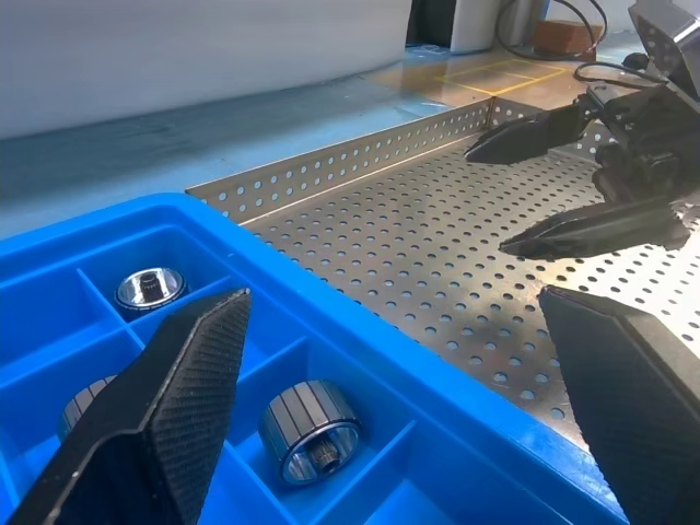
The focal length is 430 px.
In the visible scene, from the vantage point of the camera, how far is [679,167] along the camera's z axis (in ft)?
0.66

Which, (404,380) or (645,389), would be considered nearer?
(645,389)

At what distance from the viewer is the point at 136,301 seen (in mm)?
218

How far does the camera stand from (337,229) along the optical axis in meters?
0.33

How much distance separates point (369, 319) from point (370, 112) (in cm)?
44.8

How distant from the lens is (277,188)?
1.114ft

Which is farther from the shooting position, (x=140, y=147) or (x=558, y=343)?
(x=140, y=147)

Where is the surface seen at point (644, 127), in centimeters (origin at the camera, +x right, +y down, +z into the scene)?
(14.4, -6.7, 20.7)

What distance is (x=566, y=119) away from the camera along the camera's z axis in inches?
9.90

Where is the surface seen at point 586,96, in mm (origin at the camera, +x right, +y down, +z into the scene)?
(137, -97, 244)

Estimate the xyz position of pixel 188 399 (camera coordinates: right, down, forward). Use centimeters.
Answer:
(-2.6, 2.2, 7.0)

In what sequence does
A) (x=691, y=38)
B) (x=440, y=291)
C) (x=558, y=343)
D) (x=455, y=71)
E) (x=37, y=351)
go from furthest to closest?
(x=455, y=71), (x=440, y=291), (x=37, y=351), (x=691, y=38), (x=558, y=343)

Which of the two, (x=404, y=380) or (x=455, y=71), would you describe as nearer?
(x=404, y=380)

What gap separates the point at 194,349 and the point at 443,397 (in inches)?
3.67

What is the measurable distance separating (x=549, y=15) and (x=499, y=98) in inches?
24.70

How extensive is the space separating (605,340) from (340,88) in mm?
631

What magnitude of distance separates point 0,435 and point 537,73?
884 millimetres

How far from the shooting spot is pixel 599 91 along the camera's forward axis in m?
0.24

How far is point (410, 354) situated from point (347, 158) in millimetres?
258

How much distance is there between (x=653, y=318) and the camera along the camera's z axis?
0.08 metres

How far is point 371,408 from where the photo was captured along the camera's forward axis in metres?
0.17

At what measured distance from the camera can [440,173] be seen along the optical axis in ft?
1.36

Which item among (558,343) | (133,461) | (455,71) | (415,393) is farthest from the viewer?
(455,71)
